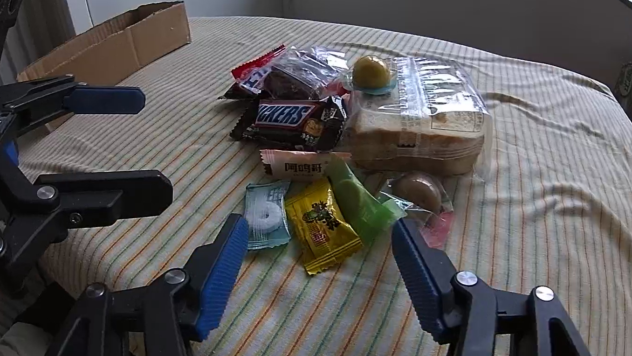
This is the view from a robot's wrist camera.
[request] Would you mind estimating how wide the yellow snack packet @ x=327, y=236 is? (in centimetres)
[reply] 2.3 centimetres.
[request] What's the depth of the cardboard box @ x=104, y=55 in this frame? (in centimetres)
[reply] 25.4 centimetres.
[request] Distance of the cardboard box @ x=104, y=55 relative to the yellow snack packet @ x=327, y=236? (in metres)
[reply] 0.318 metres.
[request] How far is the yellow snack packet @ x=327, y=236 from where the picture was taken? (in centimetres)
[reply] 12.5 centimetres.
